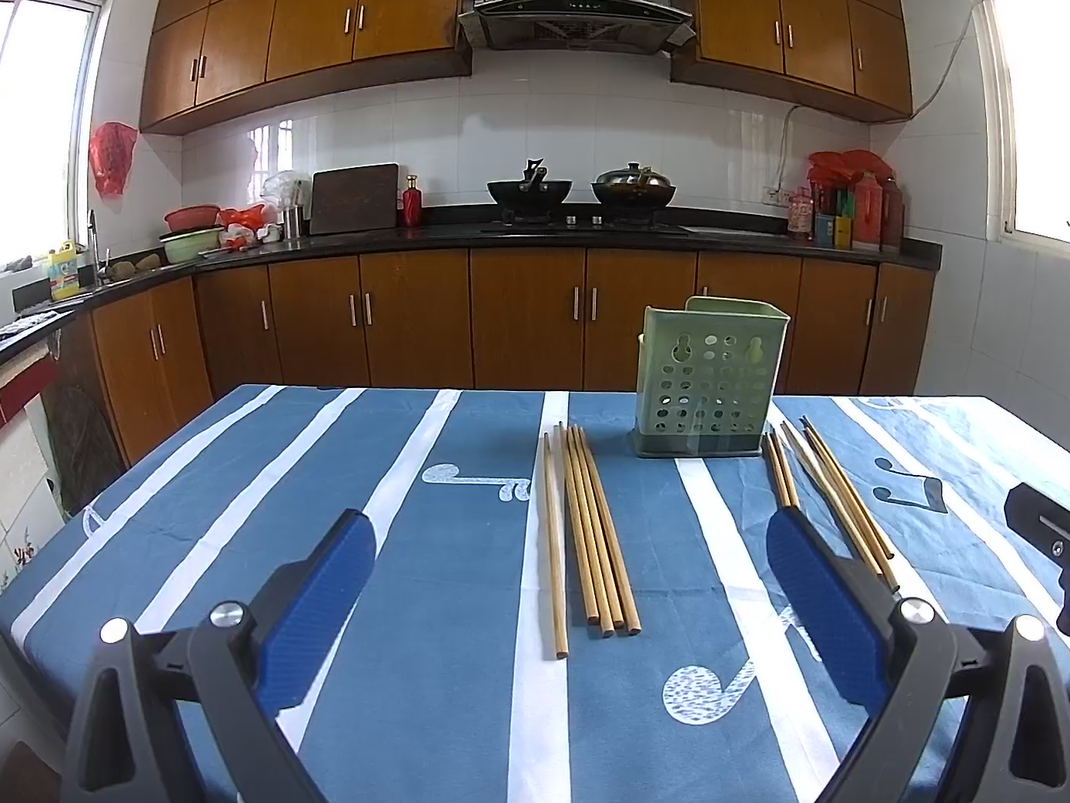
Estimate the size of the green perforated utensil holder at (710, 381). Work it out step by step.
True size ≈ 15.9 cm
Edge pixels: (704, 458), (717, 296)
Apparent size = √((717 − 704)² + (458 − 296)²) = 163 px
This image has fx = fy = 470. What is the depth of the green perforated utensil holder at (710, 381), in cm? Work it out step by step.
Distance from the camera = focal length × true size / apparent size = 470 × 15.9 / 163 = 45.8 cm
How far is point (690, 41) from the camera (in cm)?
148.1
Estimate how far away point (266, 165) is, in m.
1.756
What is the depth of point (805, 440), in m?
0.477
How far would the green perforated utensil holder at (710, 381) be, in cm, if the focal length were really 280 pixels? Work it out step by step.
Distance from the camera = focal length × true size / apparent size = 280 × 15.9 / 163 = 27.3 cm
